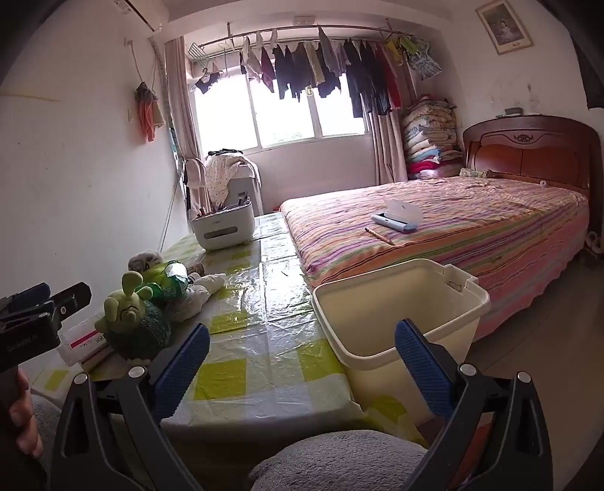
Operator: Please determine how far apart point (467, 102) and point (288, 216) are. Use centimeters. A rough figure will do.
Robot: Close to 250 centimeters.
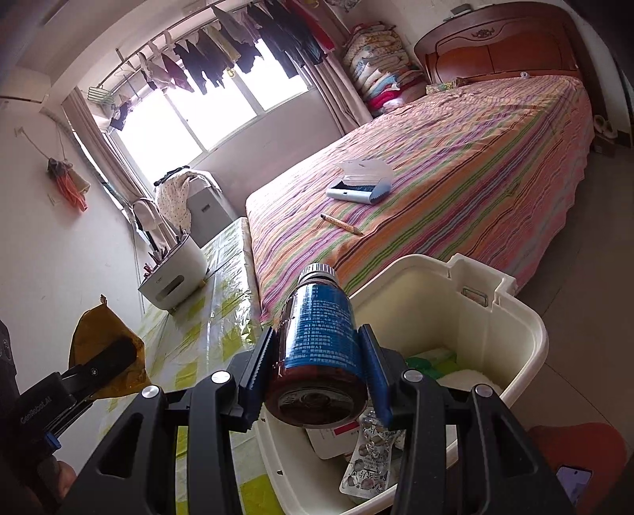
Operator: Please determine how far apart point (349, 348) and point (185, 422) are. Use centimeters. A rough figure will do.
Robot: Close to 7 centimeters.
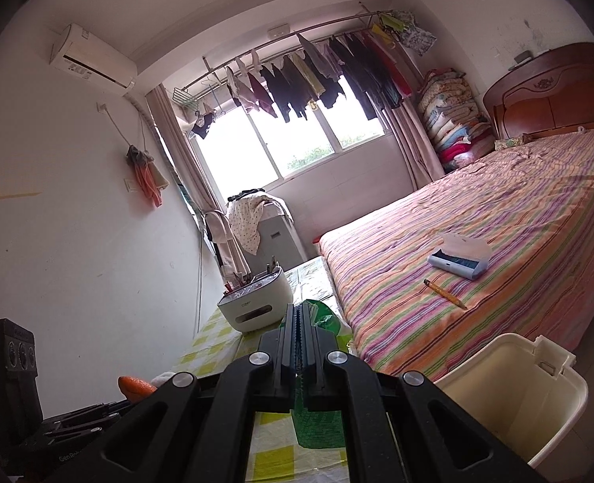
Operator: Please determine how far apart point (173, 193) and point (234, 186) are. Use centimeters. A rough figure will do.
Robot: Close to 123 centimeters.
